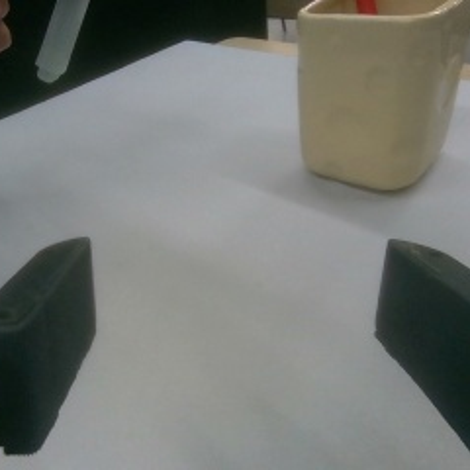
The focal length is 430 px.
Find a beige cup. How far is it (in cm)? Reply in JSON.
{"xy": [380, 61], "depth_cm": 23.2}
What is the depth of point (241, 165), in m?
0.344
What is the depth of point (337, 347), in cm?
20.2
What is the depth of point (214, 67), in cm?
53.6
